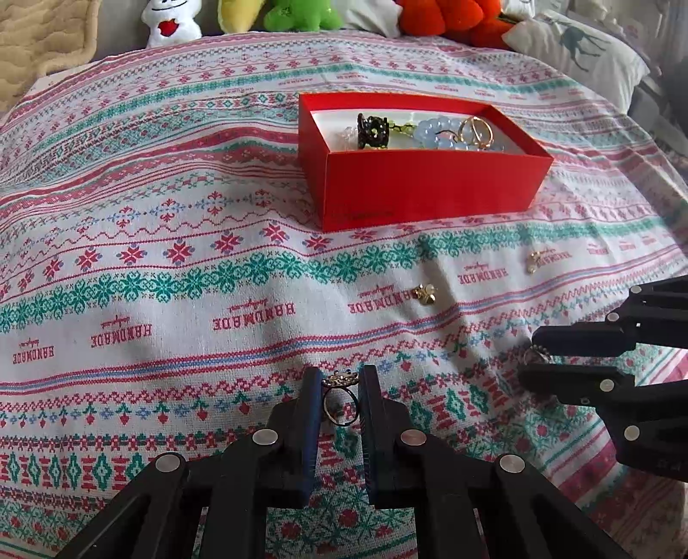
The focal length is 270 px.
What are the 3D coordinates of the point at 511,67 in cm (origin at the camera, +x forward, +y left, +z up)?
(42.1, -31.4, 41.6)

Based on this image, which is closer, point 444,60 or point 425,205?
point 425,205

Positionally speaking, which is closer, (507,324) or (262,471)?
(262,471)

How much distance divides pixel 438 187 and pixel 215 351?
0.169 metres

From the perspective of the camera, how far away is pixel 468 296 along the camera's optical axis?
0.180 m

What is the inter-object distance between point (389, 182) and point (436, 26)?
818 mm

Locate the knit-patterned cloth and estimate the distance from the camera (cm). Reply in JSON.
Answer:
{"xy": [171, 257], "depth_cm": 16.2}

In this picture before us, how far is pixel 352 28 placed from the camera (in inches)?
24.32

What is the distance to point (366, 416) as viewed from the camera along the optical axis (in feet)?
0.297

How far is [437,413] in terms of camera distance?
13.3cm

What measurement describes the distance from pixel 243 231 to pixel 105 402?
0.125m

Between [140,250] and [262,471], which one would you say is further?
[140,250]

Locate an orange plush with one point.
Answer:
(452, 16)

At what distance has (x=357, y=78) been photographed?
34.3 cm

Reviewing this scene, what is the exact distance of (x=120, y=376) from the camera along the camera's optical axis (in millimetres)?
120

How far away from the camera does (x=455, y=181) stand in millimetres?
197

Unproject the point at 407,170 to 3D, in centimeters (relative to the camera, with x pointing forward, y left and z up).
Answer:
(18.1, -3.9, 7.2)

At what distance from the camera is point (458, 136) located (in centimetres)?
21.9

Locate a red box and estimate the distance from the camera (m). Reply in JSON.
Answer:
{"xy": [430, 189], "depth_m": 0.197}

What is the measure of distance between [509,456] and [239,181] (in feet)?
0.715
